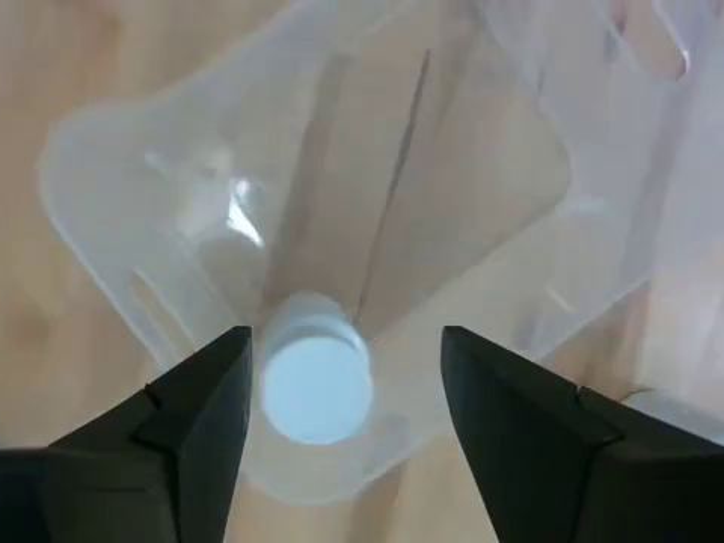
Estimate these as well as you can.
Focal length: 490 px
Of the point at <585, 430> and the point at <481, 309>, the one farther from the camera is the point at <481, 309>.
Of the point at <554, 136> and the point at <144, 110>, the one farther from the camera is the point at <554, 136>.
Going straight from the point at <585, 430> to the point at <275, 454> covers 18.9 centimeters.
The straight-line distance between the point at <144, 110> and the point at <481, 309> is 17.9 centimeters.
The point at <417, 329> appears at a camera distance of 23.6 centimeters.
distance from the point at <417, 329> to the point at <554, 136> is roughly 11.1 centimeters
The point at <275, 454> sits 22.9 centimeters from the camera.
